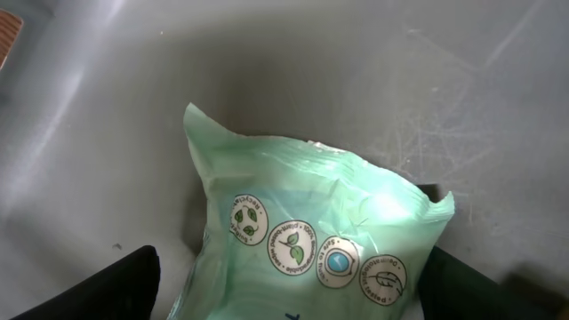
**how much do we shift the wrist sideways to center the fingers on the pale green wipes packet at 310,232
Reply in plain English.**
Roughly 0.8 centimetres right for the pale green wipes packet at 310,232.

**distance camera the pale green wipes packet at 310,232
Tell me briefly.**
Roughly 8.7 centimetres.

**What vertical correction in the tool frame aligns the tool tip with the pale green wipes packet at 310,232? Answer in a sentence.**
Jog 1.5 centimetres up.

